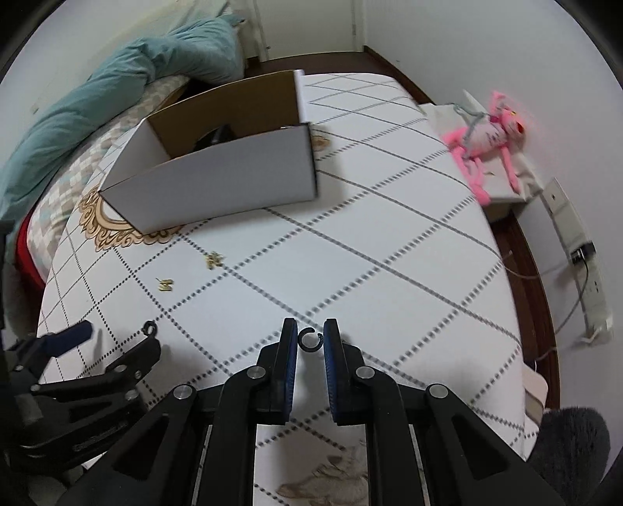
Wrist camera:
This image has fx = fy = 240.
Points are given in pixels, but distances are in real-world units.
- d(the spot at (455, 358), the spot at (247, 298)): 6 in
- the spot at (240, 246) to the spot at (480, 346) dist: 7 in
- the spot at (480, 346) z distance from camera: 5 in
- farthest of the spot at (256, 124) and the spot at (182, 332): the spot at (256, 124)
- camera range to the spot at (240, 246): 7 in
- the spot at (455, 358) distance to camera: 5 in
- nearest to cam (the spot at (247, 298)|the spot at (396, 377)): the spot at (396, 377)
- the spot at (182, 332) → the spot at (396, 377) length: 6 in
